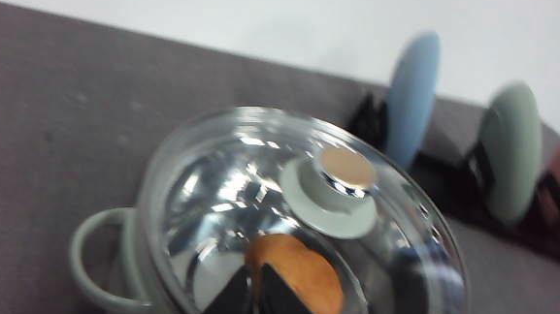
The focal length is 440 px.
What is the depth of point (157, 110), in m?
0.59
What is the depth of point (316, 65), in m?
0.87
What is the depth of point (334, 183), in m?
0.27
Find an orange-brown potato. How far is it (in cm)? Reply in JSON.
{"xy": [302, 267], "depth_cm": 33.5}
